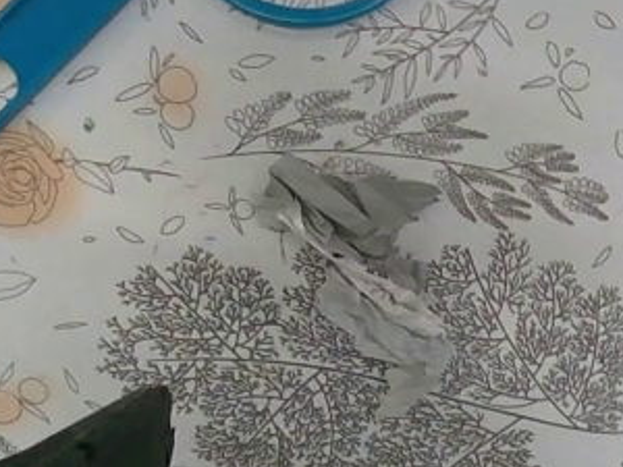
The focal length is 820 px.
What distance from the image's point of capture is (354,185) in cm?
22.2

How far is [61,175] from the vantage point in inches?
9.08

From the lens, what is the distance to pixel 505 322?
232mm

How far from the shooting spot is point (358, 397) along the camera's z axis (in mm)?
239

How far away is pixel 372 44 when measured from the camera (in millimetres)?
220

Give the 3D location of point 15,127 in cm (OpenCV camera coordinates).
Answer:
(-7.8, -2.7, 22.9)

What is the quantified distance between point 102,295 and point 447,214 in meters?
0.10

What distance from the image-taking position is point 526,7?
215 mm

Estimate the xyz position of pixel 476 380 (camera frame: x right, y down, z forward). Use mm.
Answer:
(49, 44, 236)

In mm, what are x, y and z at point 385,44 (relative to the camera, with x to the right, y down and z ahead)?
(20, -50, 219)

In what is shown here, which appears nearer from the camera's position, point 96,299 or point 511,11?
point 511,11

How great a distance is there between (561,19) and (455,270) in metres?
0.07

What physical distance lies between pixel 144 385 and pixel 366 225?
0.08 m

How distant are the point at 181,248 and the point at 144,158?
26 mm

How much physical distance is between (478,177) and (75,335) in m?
0.12

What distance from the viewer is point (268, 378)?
0.785 feet

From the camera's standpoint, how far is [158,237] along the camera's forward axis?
0.23 metres

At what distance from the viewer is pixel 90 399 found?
0.797ft

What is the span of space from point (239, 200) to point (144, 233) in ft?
0.09

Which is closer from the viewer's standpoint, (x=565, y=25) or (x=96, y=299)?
(x=565, y=25)
